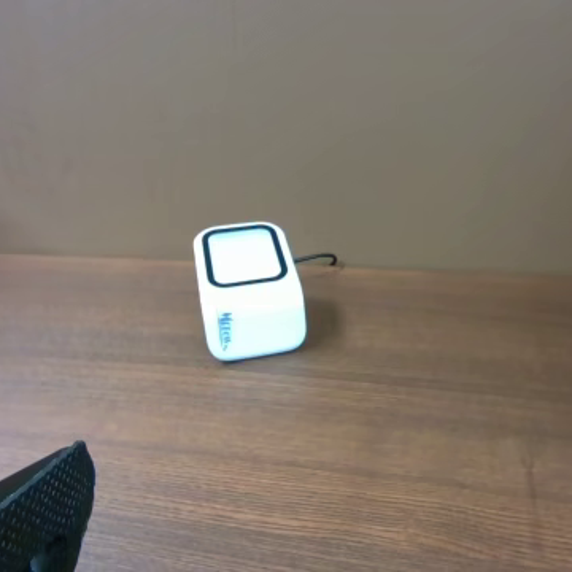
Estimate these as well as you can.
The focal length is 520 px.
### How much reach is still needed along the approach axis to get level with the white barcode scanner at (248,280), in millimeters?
348

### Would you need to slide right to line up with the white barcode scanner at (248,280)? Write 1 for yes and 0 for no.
0

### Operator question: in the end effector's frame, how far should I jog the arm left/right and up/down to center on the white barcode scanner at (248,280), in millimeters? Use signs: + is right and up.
(-85, -116)

